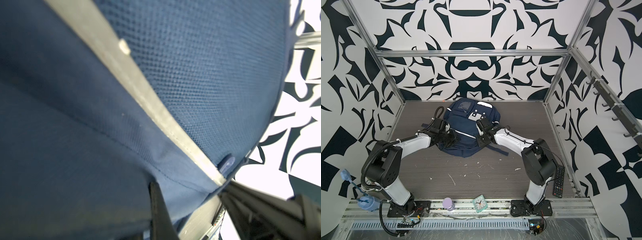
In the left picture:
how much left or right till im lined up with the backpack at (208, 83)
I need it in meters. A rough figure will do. Right: 0.03 m
